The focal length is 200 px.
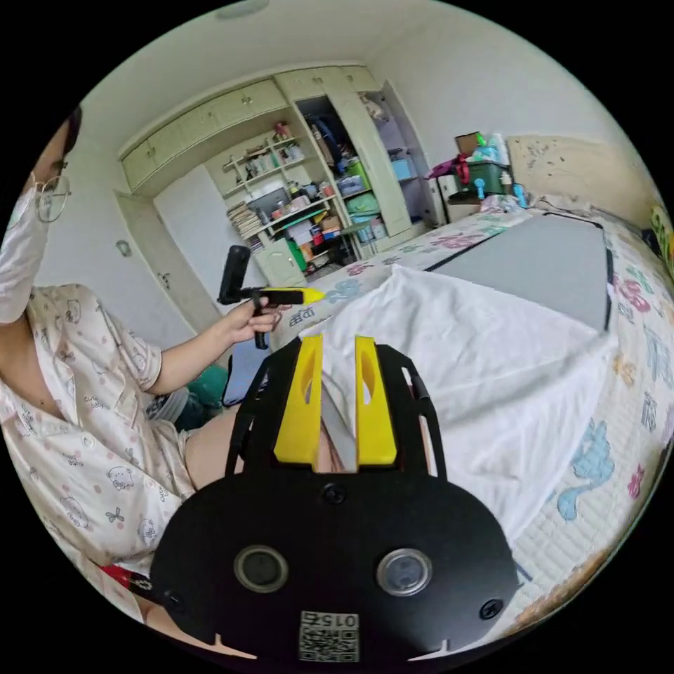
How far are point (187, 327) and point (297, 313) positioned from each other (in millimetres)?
2823

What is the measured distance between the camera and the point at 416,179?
9.846ft

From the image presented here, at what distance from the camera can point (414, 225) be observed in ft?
11.41

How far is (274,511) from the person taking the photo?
40 millimetres

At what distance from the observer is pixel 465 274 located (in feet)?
2.04

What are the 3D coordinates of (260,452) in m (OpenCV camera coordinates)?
(-0.027, 0.038, 0.061)

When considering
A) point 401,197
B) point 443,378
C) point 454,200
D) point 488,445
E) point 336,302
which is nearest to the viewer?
point 488,445

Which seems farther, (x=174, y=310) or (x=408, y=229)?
(x=408, y=229)

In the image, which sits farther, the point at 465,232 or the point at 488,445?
the point at 465,232

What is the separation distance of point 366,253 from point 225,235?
2.73 metres

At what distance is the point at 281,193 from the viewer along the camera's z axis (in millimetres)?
2935

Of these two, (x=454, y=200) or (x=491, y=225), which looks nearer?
(x=491, y=225)

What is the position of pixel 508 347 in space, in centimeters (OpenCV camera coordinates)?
(36.1, 0.5, 33.0)

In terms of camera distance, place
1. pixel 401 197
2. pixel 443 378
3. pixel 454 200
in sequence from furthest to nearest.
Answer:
pixel 401 197, pixel 454 200, pixel 443 378

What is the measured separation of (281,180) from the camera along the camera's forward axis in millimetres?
2937

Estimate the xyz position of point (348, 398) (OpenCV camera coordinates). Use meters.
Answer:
(0.023, 0.116, 0.421)

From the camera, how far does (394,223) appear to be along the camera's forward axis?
3.36m

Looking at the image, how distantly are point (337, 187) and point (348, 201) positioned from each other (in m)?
0.38

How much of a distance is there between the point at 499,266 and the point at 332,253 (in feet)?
11.38

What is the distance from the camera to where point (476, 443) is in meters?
0.25

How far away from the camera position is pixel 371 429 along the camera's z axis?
0.227 ft

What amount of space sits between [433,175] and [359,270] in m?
2.83

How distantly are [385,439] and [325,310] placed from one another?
82.3 centimetres
